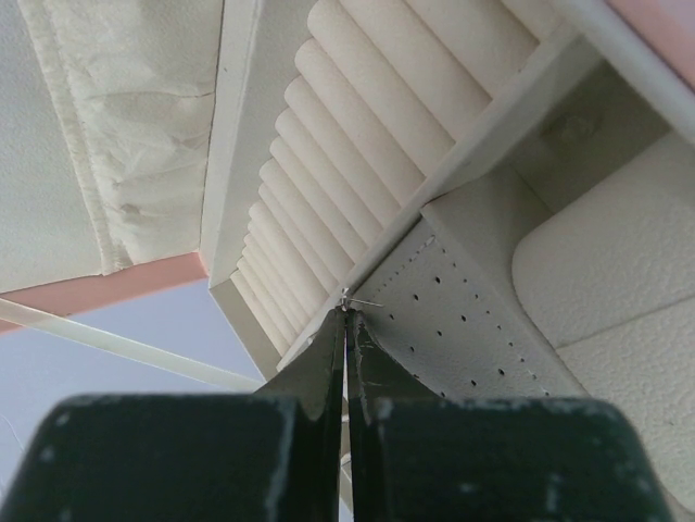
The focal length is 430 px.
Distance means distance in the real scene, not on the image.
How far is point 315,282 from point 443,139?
9.5cm

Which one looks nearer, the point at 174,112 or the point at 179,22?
the point at 179,22

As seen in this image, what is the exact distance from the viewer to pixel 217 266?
0.234 metres

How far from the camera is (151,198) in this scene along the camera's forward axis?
0.184m

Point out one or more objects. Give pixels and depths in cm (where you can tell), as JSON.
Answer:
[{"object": "perforated panel", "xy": [456, 326], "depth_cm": 11.3}, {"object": "ring rolls", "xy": [327, 163]}]

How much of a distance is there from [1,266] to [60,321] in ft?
0.123

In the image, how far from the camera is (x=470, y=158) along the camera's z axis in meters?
0.089

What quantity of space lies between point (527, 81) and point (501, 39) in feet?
0.050

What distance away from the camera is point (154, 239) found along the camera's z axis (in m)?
0.214

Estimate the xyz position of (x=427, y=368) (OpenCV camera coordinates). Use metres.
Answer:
(0.023, 0.032, 0.131)

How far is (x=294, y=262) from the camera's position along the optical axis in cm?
18.5

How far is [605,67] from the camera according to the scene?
87mm

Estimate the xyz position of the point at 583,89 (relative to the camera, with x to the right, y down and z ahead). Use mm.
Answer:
(50, -38, 91)

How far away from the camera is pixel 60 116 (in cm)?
13.4

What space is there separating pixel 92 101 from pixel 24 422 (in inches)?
14.04

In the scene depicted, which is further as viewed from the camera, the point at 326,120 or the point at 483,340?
the point at 326,120

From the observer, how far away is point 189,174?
185mm

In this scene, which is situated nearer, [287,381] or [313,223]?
[287,381]
